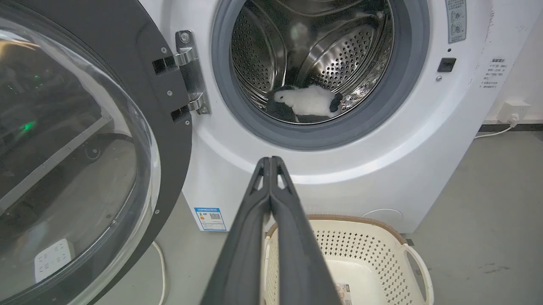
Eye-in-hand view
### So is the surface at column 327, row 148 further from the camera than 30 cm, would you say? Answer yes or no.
Yes.

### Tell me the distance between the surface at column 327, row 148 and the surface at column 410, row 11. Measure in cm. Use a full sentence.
distance from the surface at column 327, row 148 to the surface at column 410, row 11 is roughly 25.8 cm

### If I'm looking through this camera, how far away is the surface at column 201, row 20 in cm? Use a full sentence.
Judging by eye, the surface at column 201, row 20 is 30.6 cm from the camera.

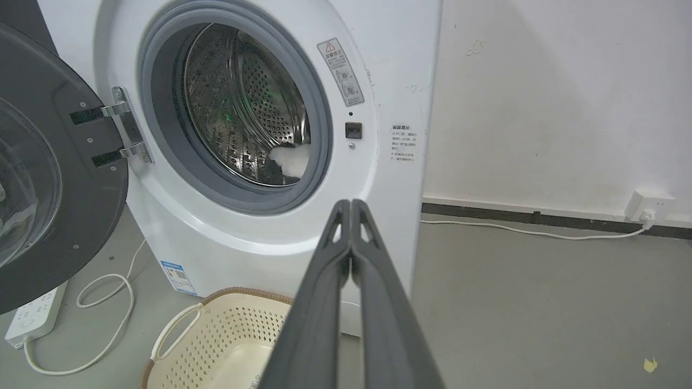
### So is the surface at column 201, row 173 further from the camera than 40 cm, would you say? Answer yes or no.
Yes.

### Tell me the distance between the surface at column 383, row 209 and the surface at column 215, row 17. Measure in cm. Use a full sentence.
distance from the surface at column 383, row 209 to the surface at column 215, row 17 is roughly 33.8 cm

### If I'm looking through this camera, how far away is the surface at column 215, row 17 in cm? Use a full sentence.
Judging by eye, the surface at column 215, row 17 is 33.2 cm from the camera.

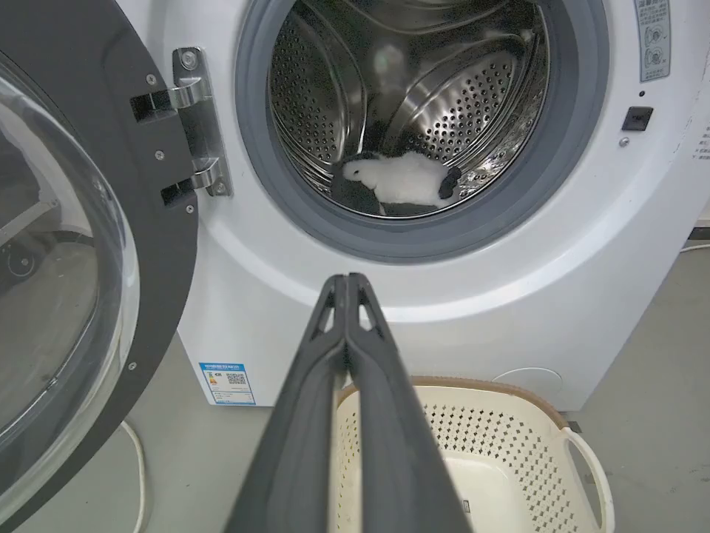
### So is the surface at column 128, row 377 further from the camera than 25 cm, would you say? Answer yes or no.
Yes.

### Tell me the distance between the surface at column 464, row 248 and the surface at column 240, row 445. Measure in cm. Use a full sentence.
distance from the surface at column 464, row 248 to the surface at column 240, row 445 is roughly 46.4 cm

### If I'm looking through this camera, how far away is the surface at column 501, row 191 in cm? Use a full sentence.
Judging by eye, the surface at column 501, row 191 is 42.7 cm from the camera.

